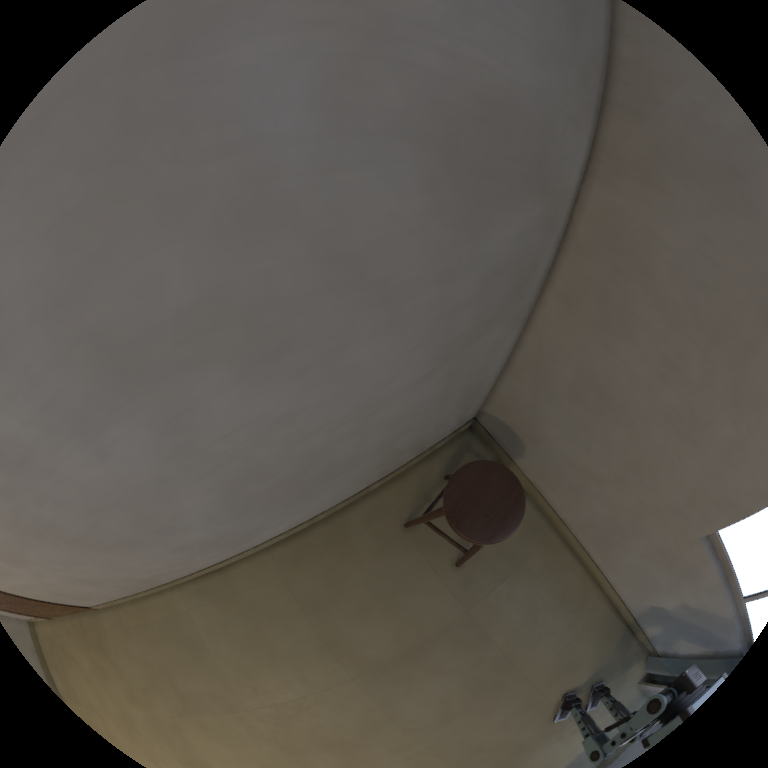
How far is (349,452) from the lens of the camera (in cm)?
75.9

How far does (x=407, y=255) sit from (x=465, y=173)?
158 mm

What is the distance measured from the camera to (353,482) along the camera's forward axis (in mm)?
996

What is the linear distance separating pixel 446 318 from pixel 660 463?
844 mm

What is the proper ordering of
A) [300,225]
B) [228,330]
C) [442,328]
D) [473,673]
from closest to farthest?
[300,225], [228,330], [442,328], [473,673]

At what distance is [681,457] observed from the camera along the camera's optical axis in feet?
1.442

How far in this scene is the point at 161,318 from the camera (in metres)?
0.220

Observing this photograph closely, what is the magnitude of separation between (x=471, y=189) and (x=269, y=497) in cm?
84.6

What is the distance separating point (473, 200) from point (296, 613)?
1.484 meters

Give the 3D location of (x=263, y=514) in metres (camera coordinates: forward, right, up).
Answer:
(0.747, -0.387, -0.419)

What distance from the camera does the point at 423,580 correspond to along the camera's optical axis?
3.186ft

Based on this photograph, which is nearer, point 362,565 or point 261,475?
point 261,475

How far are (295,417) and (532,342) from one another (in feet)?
2.683

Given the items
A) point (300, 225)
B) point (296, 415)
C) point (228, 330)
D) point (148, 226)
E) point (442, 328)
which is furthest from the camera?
point (442, 328)

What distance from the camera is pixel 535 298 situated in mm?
760

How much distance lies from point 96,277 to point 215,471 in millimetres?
427

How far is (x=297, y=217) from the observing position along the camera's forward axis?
9.47 inches

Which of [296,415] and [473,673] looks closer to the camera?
[296,415]

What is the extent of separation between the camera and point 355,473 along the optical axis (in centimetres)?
92.8

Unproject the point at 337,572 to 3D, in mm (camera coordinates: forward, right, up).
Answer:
(985, -204, -827)

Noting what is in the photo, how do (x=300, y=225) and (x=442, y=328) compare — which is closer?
(x=300, y=225)

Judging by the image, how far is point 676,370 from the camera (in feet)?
1.368

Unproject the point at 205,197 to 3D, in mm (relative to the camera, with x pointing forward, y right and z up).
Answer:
(169, -162, 170)
